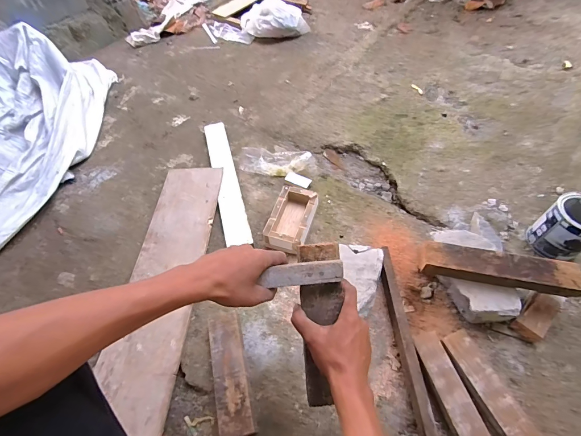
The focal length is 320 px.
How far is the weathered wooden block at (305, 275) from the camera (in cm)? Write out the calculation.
Opposite edges: (258, 278), (343, 270)
True size ≈ 11.4 cm
Size in the image = √((343 - 258)² + (278 - 270)²) = 85 px
Depth = focal length × true size / size in the image = 320 × 11.4 / 85 = 42.9 cm
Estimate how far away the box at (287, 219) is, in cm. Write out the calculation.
Opposite edges: (301, 187), (277, 250)
True size ≈ 17.5 cm
Size in the image = √((301 - 277)² + (250 - 187)²) = 67 px
Depth = focal length × true size / size in the image = 320 × 17.5 / 67 = 83.6 cm
